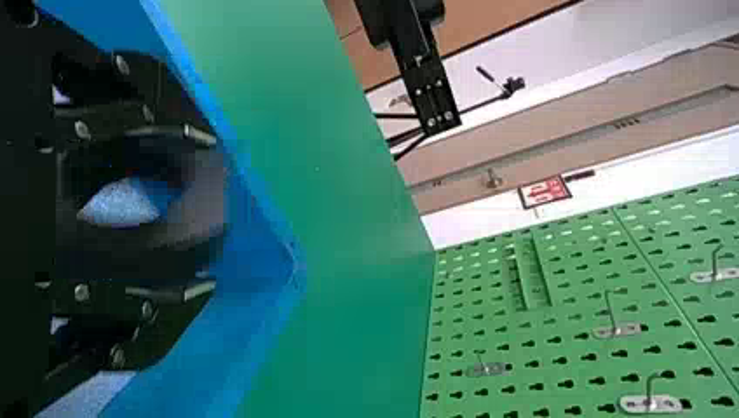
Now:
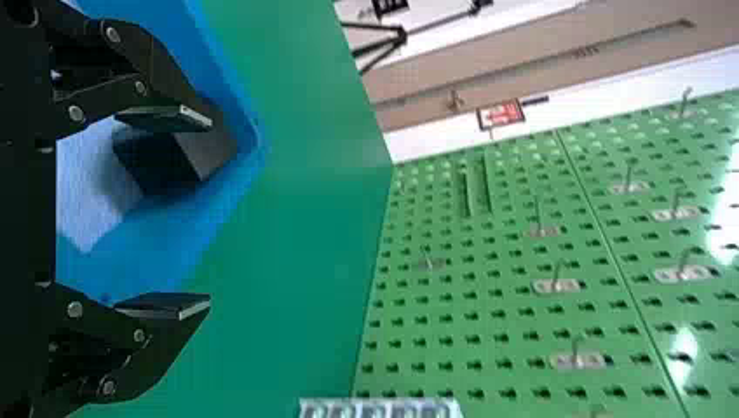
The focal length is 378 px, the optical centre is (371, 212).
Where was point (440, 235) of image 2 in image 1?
[495, 334]
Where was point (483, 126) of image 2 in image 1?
[527, 204]
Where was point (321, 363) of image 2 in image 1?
out of view
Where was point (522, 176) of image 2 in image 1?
[580, 262]
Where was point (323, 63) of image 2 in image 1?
[360, 158]
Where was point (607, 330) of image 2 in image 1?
out of view
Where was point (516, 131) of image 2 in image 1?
[564, 208]
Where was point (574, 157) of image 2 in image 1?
[639, 239]
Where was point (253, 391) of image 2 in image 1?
out of view
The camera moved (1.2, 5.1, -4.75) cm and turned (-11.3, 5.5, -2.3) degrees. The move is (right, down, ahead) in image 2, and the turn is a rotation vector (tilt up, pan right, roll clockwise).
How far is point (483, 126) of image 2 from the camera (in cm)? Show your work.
Same point in image 1: (527, 204)
Lens distortion: small
Corrected for the turn = (527, 204) rotated by (11.3, -5.5, 2.3) degrees = (491, 135)
Disparity in y = 135 - 126 = 9 px, too small to triangulate
Depth ≈ 148.0 cm
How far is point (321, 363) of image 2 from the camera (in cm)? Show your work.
Same point in image 1: out of view, so can't triangulate
Depth ≈ 60.8 cm
